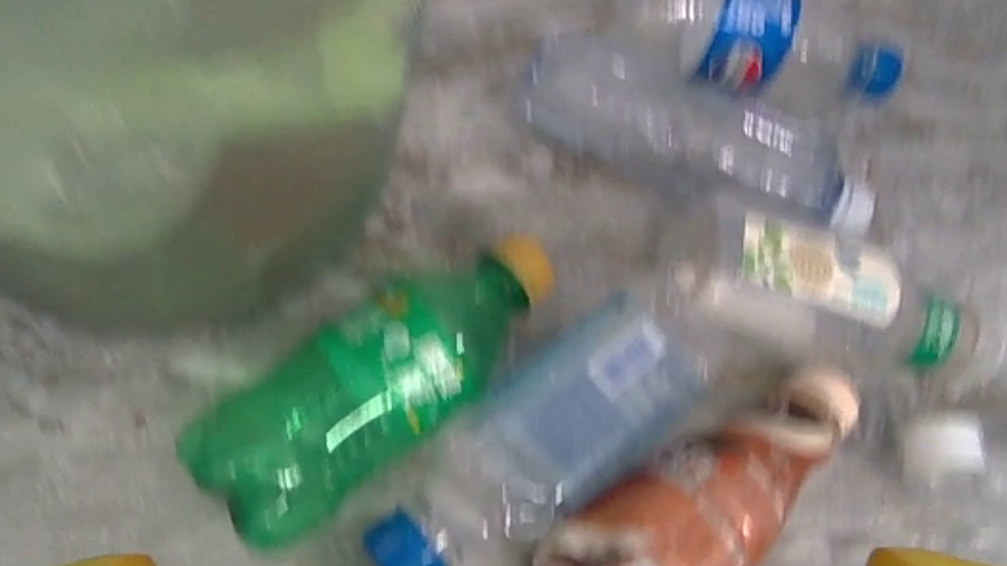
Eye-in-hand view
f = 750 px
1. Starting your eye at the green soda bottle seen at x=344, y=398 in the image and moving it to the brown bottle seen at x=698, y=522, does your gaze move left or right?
right
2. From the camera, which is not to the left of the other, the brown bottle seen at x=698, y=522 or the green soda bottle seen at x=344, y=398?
the brown bottle
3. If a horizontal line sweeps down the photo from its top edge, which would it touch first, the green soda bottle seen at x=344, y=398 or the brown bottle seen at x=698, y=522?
the green soda bottle
